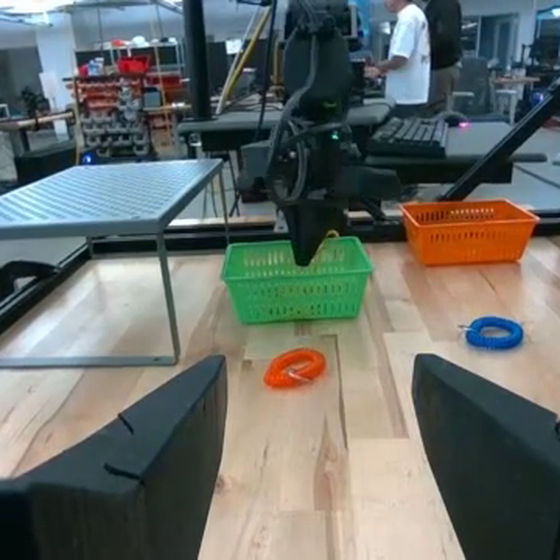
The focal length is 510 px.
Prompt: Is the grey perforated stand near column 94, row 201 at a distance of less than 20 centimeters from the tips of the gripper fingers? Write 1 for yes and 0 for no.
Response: 0

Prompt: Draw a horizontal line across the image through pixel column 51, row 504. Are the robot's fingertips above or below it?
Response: above

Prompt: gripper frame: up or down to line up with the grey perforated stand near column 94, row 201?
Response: down

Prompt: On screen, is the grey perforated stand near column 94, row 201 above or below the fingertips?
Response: above

